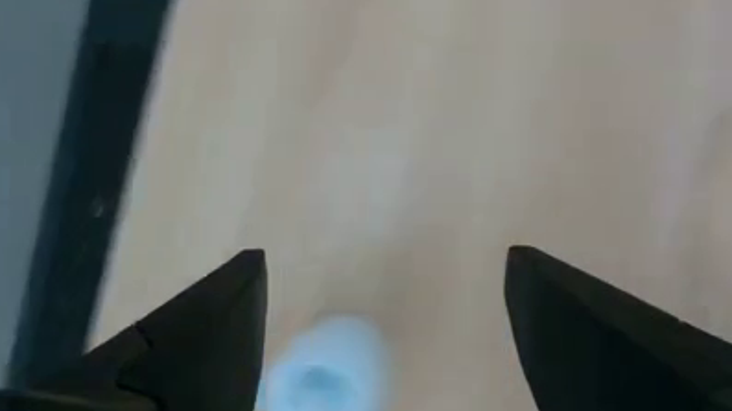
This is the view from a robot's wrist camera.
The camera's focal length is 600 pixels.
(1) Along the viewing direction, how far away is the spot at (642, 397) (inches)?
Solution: 3 inches
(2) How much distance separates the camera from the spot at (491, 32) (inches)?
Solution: 10 inches
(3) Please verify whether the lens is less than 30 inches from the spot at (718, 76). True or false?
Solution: true
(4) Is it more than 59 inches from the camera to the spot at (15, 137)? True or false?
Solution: false
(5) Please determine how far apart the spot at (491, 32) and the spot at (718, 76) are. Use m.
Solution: 0.19 metres
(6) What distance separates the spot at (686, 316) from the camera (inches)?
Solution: 14 inches
